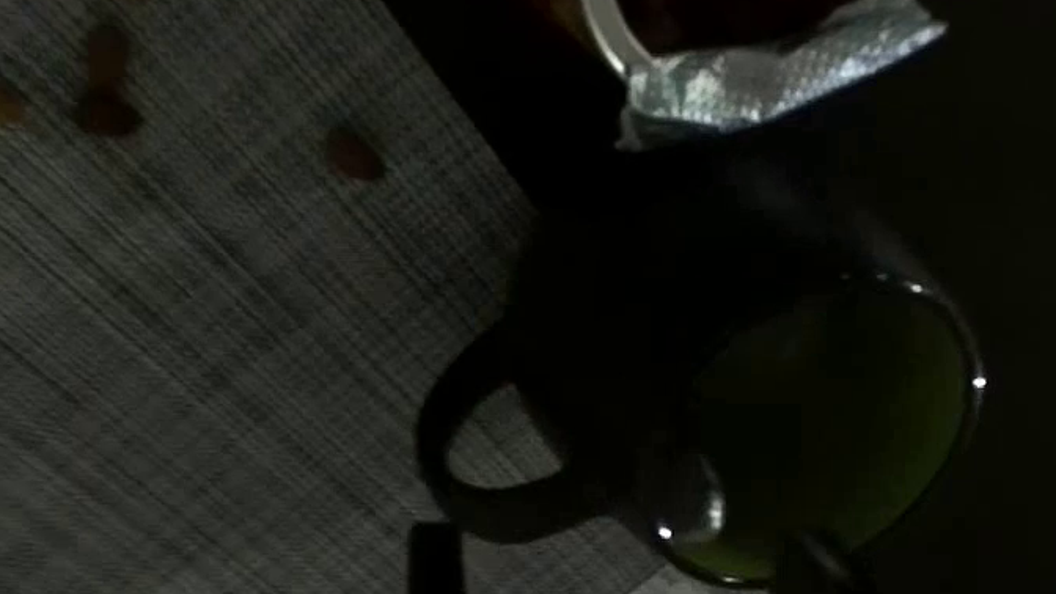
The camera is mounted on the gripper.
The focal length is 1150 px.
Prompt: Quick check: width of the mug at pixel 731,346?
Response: Something like 11.7 centimeters.

